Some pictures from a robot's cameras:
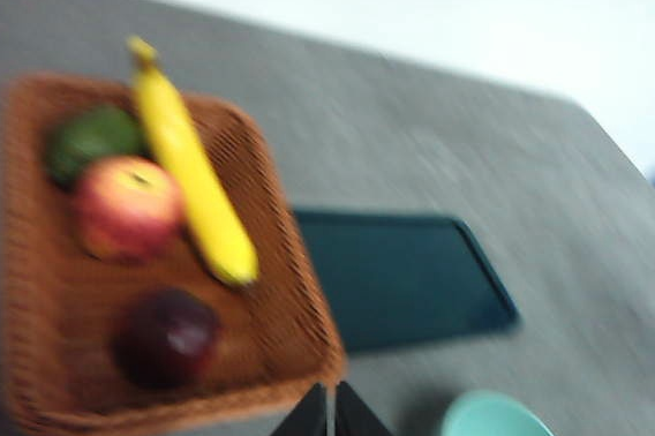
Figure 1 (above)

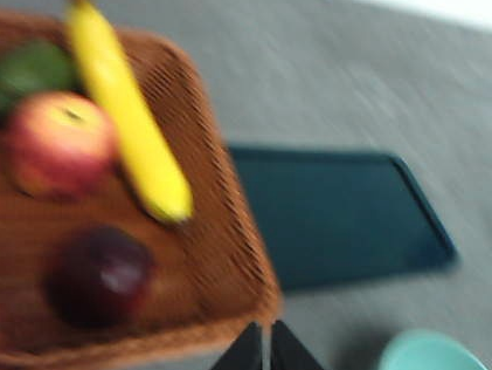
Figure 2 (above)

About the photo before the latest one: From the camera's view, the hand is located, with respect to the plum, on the right.
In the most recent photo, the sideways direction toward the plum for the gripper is left.
